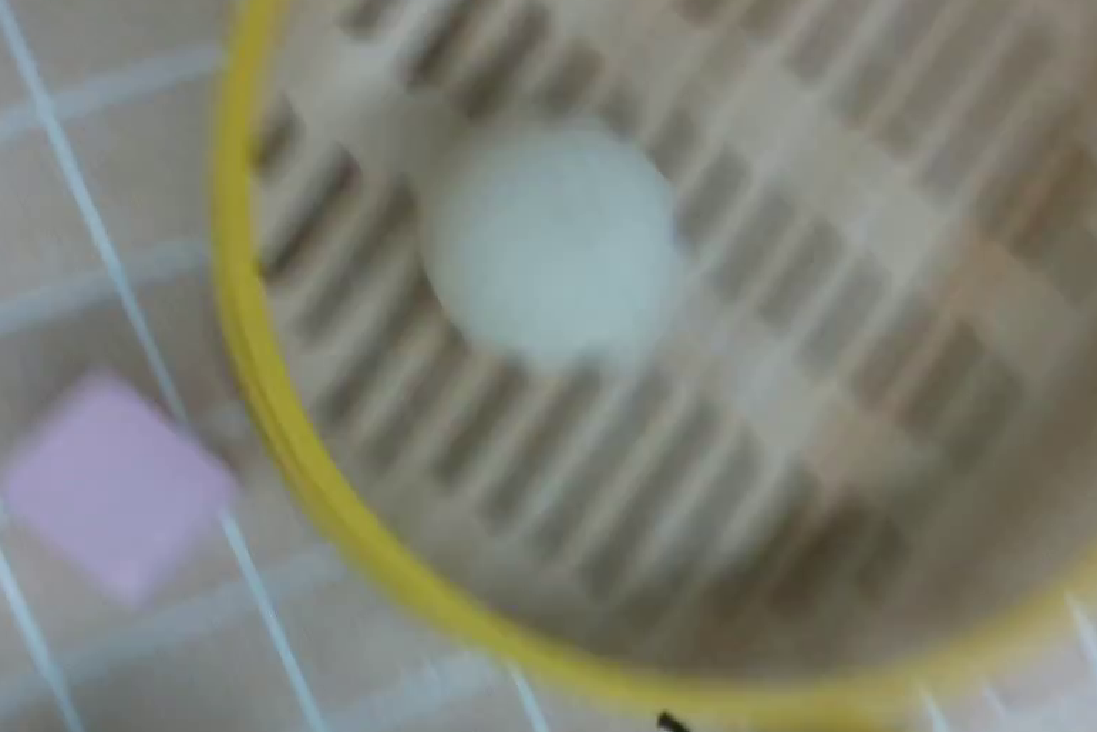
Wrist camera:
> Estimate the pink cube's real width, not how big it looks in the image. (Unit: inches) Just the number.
1.5
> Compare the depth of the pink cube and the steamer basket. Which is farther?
steamer basket
